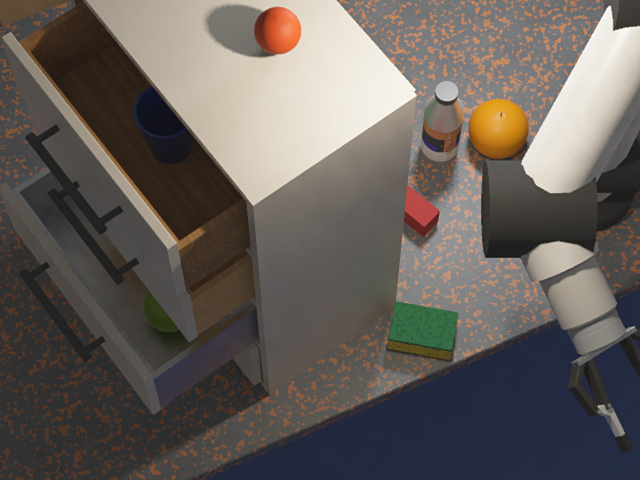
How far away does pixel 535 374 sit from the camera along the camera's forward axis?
300.2 centimetres

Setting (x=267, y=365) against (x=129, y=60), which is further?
(x=267, y=365)

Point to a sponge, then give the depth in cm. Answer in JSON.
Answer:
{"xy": [422, 330], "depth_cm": 229.8}

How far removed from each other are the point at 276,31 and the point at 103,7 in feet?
0.66

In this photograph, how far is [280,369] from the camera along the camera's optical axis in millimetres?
2243

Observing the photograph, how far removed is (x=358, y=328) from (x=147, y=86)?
51.5cm

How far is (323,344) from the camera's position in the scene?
2278 millimetres

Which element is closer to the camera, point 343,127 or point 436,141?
point 343,127

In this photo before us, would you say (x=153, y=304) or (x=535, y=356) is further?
(x=535, y=356)

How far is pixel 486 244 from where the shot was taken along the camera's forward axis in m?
1.91

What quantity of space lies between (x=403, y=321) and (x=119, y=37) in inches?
25.55

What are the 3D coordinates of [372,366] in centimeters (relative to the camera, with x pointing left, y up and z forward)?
(-7.0, -16.9, 231.7)

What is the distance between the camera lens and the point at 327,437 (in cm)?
295.7

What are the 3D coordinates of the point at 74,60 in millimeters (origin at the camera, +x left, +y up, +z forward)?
(279, 204, 1974)

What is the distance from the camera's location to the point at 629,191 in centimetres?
231.8

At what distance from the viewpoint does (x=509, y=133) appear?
2380mm

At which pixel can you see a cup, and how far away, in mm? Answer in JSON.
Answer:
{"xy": [162, 128], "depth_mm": 1951}

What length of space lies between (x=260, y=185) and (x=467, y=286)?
65.8cm

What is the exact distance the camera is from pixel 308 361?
2294 millimetres
